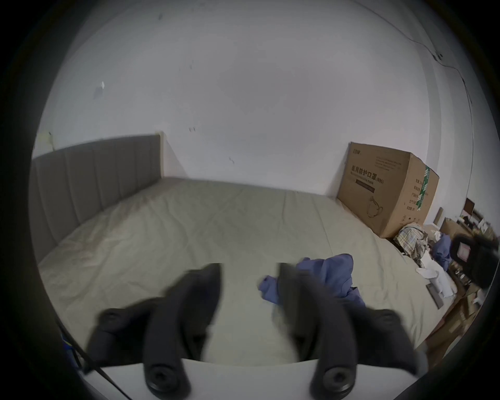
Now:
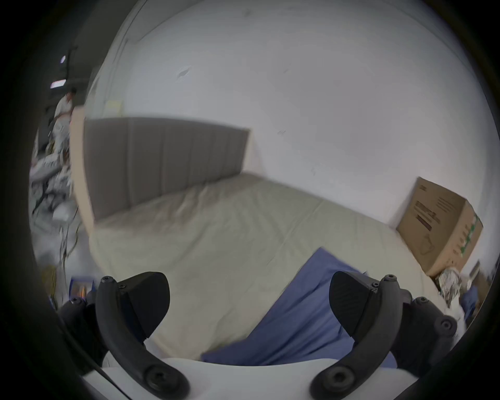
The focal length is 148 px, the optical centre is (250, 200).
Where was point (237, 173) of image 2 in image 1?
[155, 180]
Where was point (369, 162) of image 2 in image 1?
[289, 137]
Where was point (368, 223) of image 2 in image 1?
[302, 198]
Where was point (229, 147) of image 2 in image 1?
[137, 156]
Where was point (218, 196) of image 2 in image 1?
[129, 211]
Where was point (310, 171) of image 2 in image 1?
[227, 160]
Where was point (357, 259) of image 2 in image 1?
[284, 243]
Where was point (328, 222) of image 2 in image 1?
[249, 209]
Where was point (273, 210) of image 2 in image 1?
[184, 212]
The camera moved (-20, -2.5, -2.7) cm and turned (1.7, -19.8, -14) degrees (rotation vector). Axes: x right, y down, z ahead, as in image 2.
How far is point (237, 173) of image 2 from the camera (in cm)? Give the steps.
Same point in image 1: (155, 180)
Lens distortion: too large to triangulate
Depth ≈ 120.9 cm
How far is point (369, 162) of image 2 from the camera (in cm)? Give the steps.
Same point in image 1: (289, 137)
Lens distortion: too large to triangulate
Depth ≈ 84.7 cm
